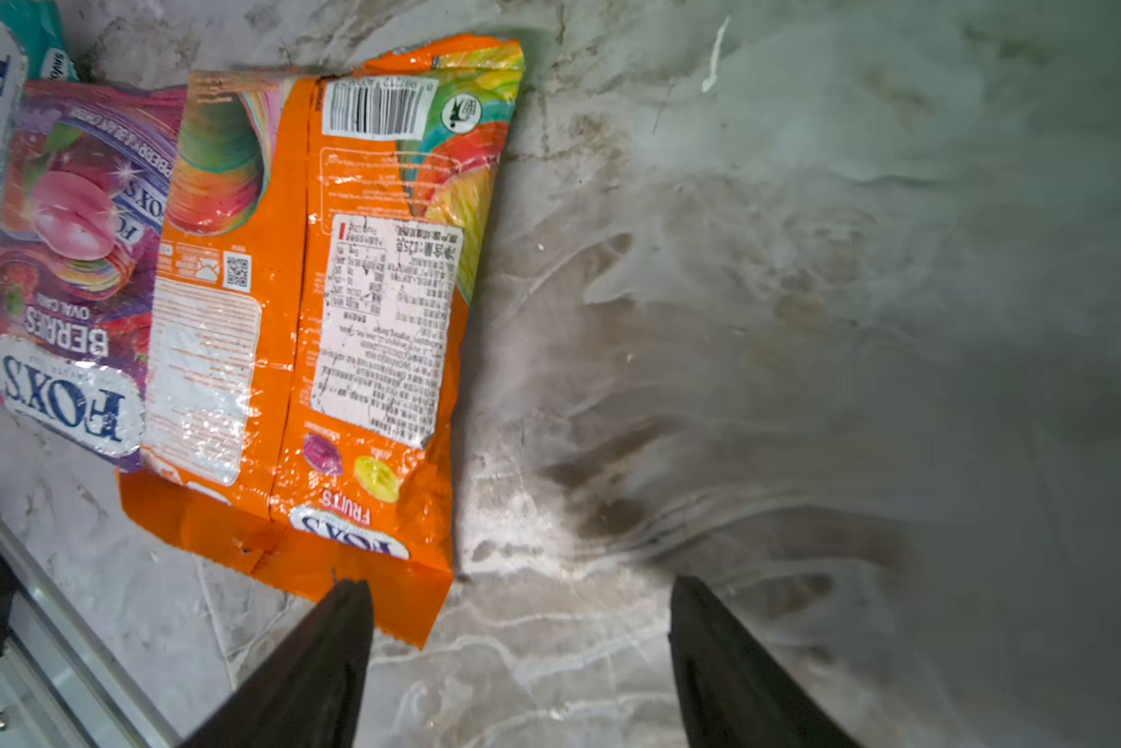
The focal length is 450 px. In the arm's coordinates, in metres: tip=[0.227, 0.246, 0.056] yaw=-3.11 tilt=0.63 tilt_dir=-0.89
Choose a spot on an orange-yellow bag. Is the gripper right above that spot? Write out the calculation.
Orange-yellow bag: at (331, 194)
Where the gripper would land: (580, 533)
Error right in the image ≈ -0.075 m
Error up in the image ≈ 0.096 m
Image right, in the arm's axes = (cos(yaw), sin(yaw)) = (cos(-3.11), sin(-3.11)) = (-1.000, -0.032)
Image up, in the arm's axes = (-sin(yaw), cos(yaw)) = (0.032, -1.000)
Move = error right × image right + error up × image up = -0.075 × (-1.000, -0.032) + 0.096 × (0.032, -1.000) = (0.078, -0.094) m
New position = tip + move = (0.227, 0.246) + (0.078, -0.094) = (0.305, 0.152) m
Length of the move = √(0.078² + (-0.094)²) = 0.122 m
Lined up (within 0.02 m)? 0.122 ≥ 0.02, so no
